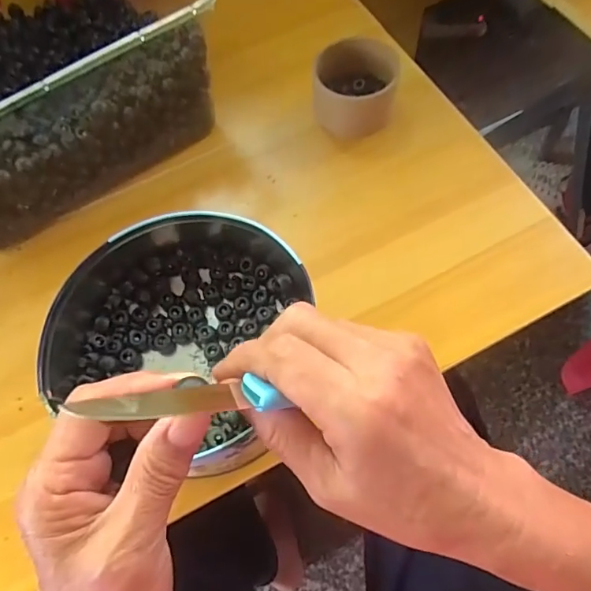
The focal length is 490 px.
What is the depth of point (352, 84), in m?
0.464
